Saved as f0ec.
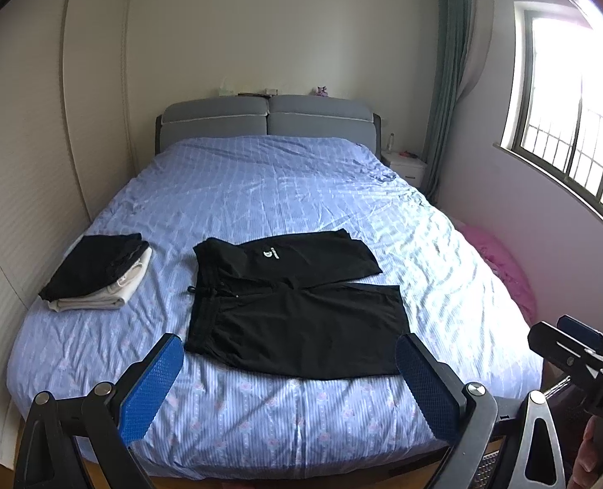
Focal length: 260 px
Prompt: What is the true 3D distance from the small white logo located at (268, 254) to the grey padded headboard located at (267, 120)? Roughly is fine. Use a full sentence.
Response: The direct distance between the small white logo located at (268, 254) and the grey padded headboard located at (267, 120) works out to 1.4 m.

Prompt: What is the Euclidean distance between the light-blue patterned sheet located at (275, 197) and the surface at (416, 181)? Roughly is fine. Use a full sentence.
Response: Going straight from the light-blue patterned sheet located at (275, 197) to the surface at (416, 181) covers 1.7 m.

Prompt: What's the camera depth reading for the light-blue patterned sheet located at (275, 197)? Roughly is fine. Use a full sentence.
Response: The depth of the light-blue patterned sheet located at (275, 197) is 1.0 m.

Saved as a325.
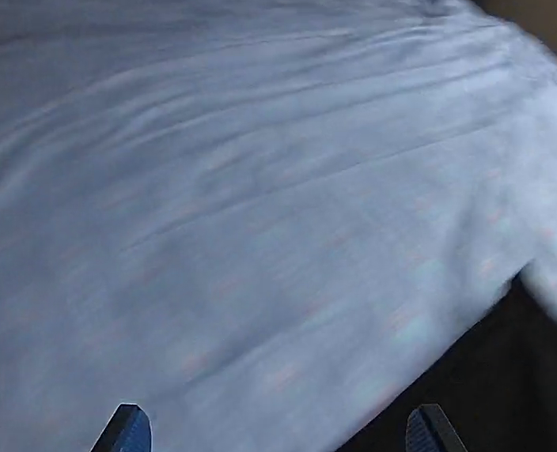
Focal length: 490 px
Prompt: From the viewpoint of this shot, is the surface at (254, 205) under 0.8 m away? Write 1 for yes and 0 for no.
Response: 1

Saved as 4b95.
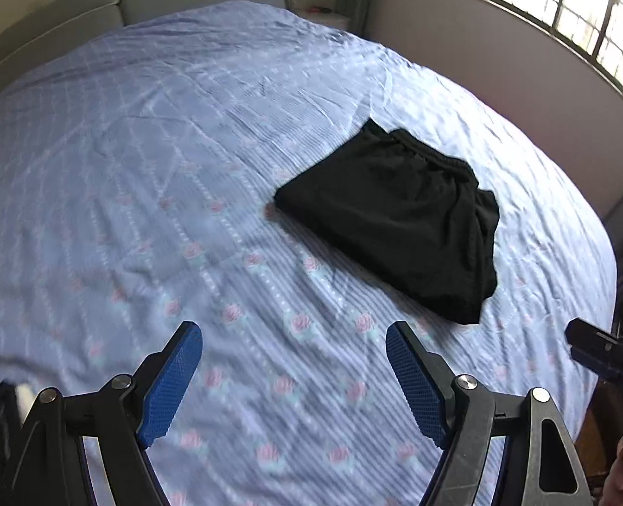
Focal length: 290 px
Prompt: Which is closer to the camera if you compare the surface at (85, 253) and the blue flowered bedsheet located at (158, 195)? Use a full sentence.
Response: Measured from the camera, the closer of the surface at (85, 253) and the blue flowered bedsheet located at (158, 195) is the surface at (85, 253).

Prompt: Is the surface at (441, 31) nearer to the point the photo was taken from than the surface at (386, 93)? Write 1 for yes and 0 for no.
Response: 0

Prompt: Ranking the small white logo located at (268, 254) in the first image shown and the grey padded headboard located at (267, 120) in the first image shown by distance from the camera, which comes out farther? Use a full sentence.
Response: Of the small white logo located at (268, 254) in the first image shown and the grey padded headboard located at (267, 120) in the first image shown, the more remote from the camera is the grey padded headboard.

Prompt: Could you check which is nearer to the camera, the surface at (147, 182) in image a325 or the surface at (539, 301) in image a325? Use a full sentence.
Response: Measured from the camera, the closer of the surface at (147, 182) in image a325 and the surface at (539, 301) in image a325 is the surface at (539, 301) in image a325.

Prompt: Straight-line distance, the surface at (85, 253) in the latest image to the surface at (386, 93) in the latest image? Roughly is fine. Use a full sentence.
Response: The segment joining the surface at (85, 253) in the latest image and the surface at (386, 93) in the latest image has a length of 0.7 m.

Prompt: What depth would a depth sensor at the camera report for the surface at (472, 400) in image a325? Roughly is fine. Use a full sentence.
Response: The surface at (472, 400) in image a325 is at a depth of 0.3 m.

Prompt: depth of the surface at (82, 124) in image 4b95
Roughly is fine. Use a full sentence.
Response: The camera depth at the surface at (82, 124) in image 4b95 is 0.4 m.

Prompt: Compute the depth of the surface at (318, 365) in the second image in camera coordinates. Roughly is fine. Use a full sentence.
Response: The estimated depth of the surface at (318, 365) in the second image from the camera is 0.3 m.

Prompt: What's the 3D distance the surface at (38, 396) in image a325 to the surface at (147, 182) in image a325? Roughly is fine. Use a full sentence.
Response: The direct distance between the surface at (38, 396) in image a325 and the surface at (147, 182) in image a325 works out to 0.2 m.

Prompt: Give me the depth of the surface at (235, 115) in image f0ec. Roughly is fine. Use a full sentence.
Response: The estimated depth of the surface at (235, 115) in image f0ec from the camera is 1.7 m.

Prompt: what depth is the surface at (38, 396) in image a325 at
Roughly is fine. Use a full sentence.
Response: Along the camera's viewing axis, the surface at (38, 396) in image a325 is 0.3 m out.

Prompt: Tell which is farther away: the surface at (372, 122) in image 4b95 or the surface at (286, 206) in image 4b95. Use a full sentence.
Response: In terms of distance to the camera, between the surface at (372, 122) in image 4b95 and the surface at (286, 206) in image 4b95 the larger belongs to the surface at (372, 122) in image 4b95.

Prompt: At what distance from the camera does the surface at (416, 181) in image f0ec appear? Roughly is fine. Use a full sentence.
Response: The camera is separated from the surface at (416, 181) in image f0ec by 2.2 m.

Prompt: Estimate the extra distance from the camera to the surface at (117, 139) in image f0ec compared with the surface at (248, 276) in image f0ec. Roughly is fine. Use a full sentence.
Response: The camera's distance to the surface at (117, 139) in image f0ec is greater than its distance to the surface at (248, 276) in image f0ec by 1.0 m.

